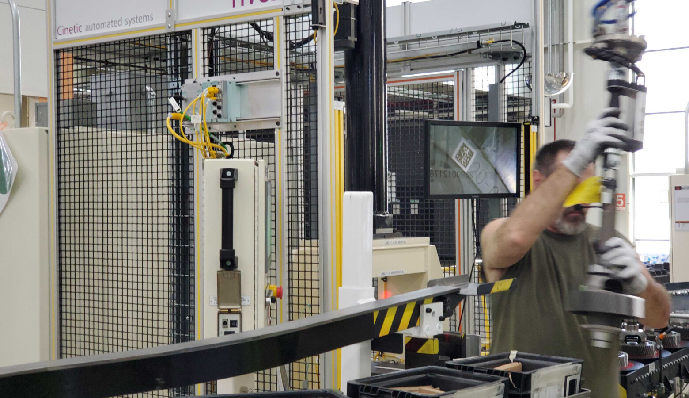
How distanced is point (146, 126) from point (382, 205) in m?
1.34

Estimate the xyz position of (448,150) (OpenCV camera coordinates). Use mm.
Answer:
(578, -271, 3711)

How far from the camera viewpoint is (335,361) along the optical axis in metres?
3.06

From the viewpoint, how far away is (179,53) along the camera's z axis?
3.52m

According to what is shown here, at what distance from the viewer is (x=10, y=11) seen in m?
7.54

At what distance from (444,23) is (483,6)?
50 cm

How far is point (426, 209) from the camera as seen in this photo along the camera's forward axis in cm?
526

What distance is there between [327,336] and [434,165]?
93.3 inches

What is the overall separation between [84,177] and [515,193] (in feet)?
8.13

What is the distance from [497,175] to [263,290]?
5.60 feet

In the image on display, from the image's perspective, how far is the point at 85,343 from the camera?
373 cm

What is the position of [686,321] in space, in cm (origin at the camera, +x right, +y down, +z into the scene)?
(166, 60, 325)

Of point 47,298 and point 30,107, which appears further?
point 30,107

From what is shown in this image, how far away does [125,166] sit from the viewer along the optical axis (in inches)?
143

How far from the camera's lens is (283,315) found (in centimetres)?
313

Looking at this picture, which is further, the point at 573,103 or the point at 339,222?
the point at 573,103

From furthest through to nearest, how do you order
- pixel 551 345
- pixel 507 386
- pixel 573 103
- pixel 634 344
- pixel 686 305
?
pixel 573 103 → pixel 686 305 → pixel 634 344 → pixel 551 345 → pixel 507 386

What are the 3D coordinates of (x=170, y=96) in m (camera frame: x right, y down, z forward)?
(-0.88, -0.52, 3.38)

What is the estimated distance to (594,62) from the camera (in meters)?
7.39

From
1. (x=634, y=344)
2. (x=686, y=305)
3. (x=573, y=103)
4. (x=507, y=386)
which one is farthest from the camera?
(x=573, y=103)

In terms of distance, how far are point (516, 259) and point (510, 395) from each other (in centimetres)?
71

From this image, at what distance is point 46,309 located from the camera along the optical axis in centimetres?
370

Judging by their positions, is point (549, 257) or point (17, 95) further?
point (17, 95)
